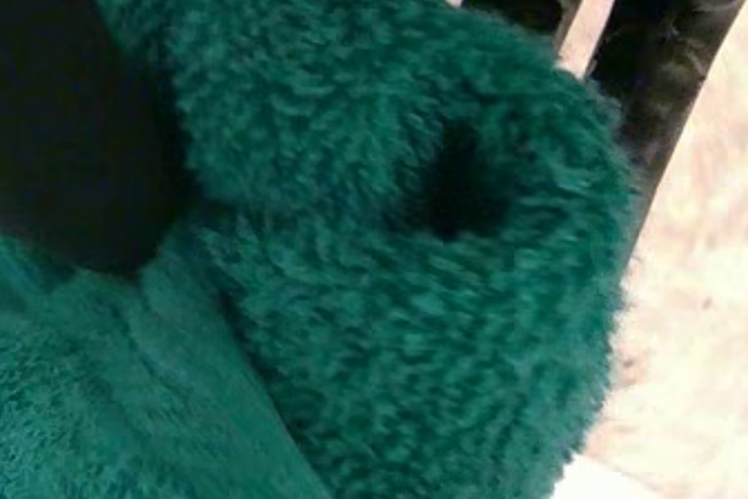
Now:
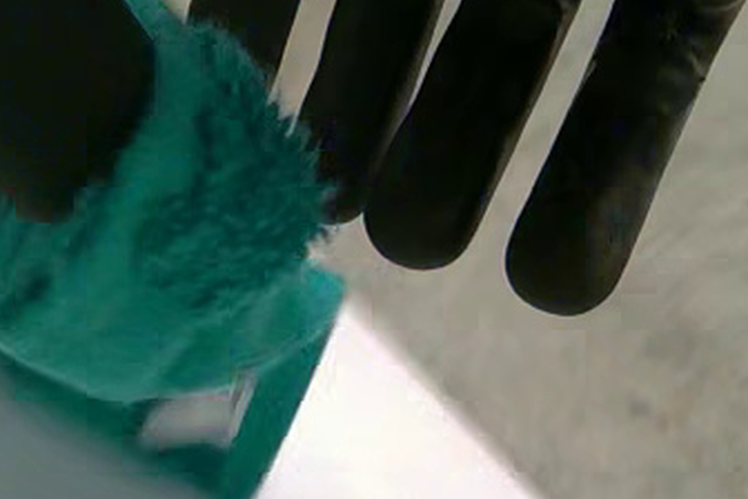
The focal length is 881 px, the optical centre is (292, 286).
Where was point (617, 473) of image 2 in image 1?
out of view
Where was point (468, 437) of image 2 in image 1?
out of view
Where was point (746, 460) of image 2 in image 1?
out of view
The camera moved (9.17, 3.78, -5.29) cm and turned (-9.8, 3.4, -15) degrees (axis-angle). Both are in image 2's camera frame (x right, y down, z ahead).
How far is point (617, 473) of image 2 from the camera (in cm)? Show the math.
Match in image 1: out of view, so can't triangulate
Depth: about 64.6 cm
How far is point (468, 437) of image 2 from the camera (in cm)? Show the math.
Match in image 1: out of view, so can't triangulate
Depth: about 67.6 cm
